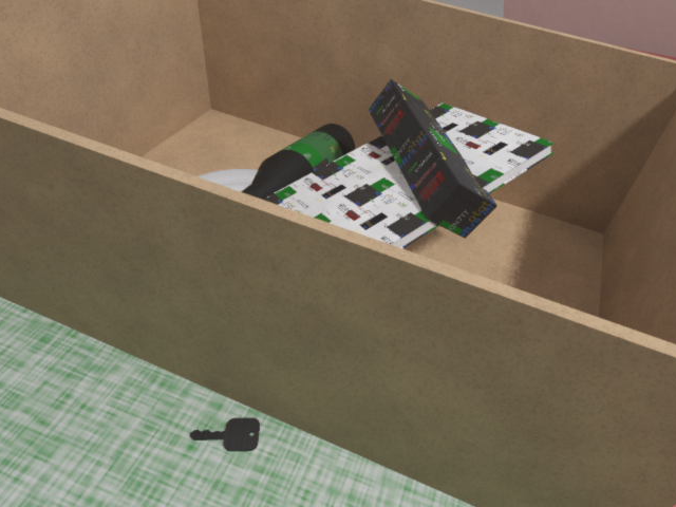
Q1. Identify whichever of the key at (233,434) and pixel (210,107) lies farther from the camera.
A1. pixel (210,107)

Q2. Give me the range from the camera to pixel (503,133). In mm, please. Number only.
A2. 458

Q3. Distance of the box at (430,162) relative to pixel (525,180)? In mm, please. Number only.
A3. 252

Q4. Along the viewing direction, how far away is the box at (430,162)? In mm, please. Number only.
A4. 409

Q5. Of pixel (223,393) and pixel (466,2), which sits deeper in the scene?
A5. pixel (466,2)

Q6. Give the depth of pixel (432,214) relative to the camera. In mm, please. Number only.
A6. 388

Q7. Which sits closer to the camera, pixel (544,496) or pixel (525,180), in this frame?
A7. pixel (544,496)

